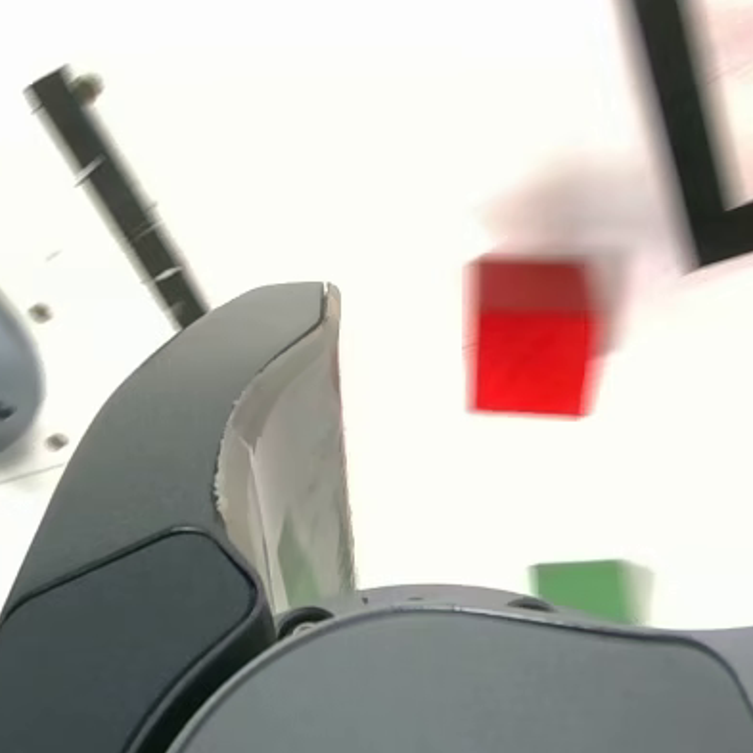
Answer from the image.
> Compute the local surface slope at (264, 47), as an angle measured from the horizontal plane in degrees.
0
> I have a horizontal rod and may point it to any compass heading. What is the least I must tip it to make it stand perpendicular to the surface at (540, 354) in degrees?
90
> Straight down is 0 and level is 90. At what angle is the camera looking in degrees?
34
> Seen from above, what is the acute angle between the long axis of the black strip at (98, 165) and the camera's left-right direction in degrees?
64
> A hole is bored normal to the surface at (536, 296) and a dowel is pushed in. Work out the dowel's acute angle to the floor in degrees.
0
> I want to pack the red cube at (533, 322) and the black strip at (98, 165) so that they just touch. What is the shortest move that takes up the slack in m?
0.106
